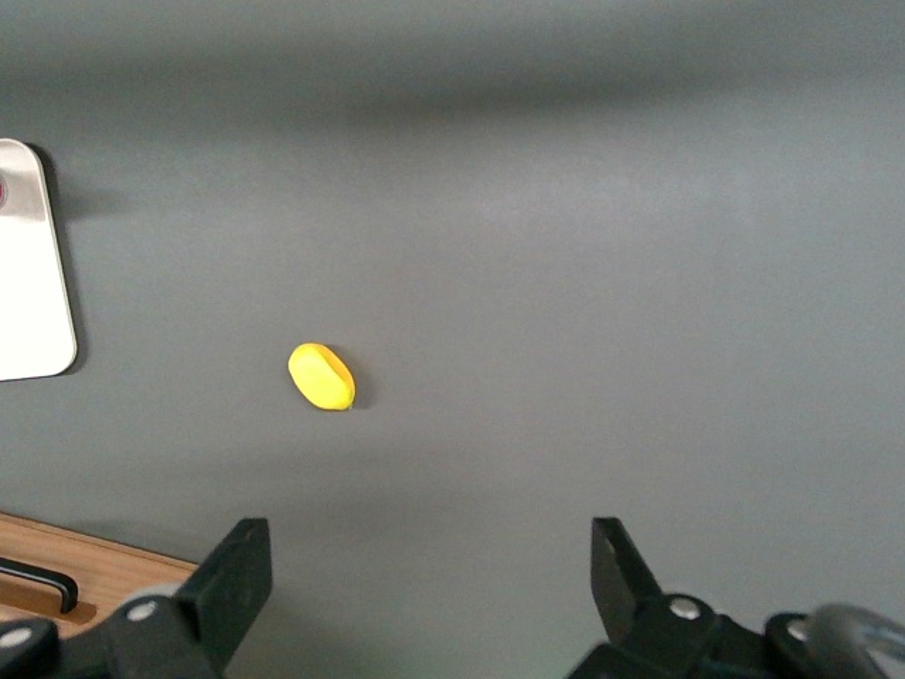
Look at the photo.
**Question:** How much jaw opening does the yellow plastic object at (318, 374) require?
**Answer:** 2.0 inches

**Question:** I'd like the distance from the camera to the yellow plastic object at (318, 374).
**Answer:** 22.8 inches

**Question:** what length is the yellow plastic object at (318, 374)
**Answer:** 3.2 inches

